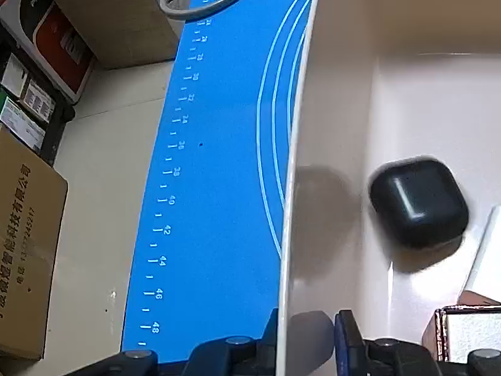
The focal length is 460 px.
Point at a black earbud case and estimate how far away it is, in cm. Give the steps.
Location: (417, 203)
Opposite edges: (404, 159), (433, 248)
Apparent span = sqrt((433 - 404)**2 + (248 - 159)**2) = 94 px
True span ~ 4.6 cm
Depth = focal length * true span / apparent span = 460 * 4.6 / 94 = 22.5 cm
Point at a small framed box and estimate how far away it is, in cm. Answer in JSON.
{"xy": [487, 333], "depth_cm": 15.5}
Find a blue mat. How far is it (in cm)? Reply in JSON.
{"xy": [221, 104], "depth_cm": 29.5}
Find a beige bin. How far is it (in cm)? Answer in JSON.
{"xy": [314, 67], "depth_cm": 14.7}
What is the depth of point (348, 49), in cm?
20.1
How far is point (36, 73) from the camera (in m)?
0.855
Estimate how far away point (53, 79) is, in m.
0.904
